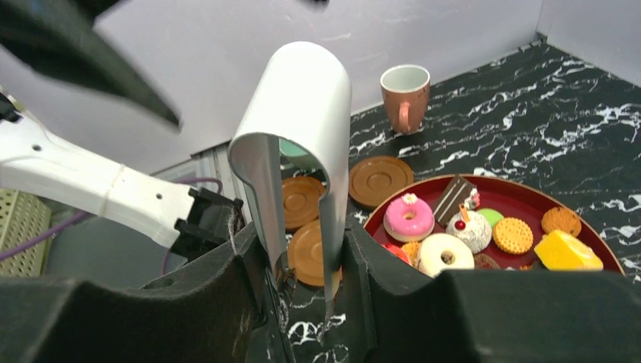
[request] Which is more close to camera, the spot at (425, 99) or the spot at (161, 162)?
[reply] The spot at (425, 99) is closer to the camera.
[request] Estimate the true distance between the spot at (161, 162) and the spot at (454, 99). Roughly is fine.
[reply] I get 62 cm.
[request] Is it the spot at (506, 154) or the spot at (454, 99) that's closer to the camera?
[reply] The spot at (506, 154) sits closer.
[request] Am I right that the spot at (584, 56) is closer to the camera than the spot at (302, 210), or not? True or false?
[reply] false
[request] How much distance separates the camera from the spot at (135, 35)? Roughly is fine.
[reply] Maybe 52 cm.
[request] How far apart are the spot at (506, 154) and the spot at (302, 210) in real space, point to point? Roughly is fine.
[reply] They're about 34 cm apart.
